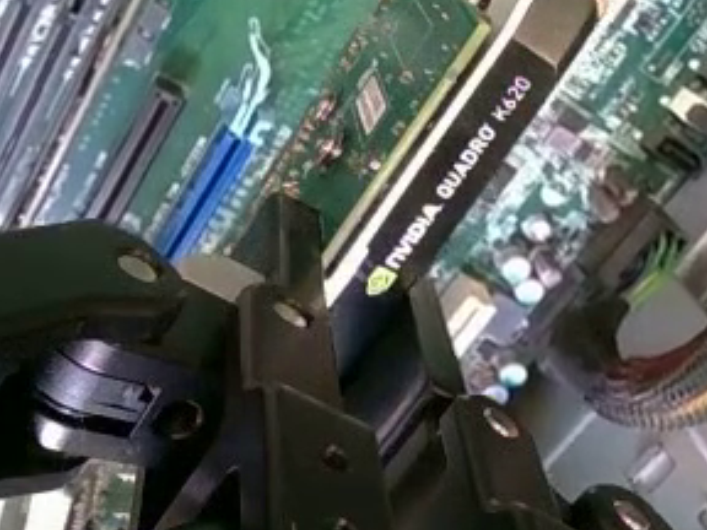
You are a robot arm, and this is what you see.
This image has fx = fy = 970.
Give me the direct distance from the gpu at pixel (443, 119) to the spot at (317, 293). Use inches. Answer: Close to 1.1 inches.
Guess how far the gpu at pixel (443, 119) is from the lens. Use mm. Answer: 129 millimetres.
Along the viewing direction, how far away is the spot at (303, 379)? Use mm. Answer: Close to 104 millimetres.
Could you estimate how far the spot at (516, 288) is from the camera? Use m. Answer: Approximately 0.278 metres.
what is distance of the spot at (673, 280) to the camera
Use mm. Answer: Looks like 271 millimetres.
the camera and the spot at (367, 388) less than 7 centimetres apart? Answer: No
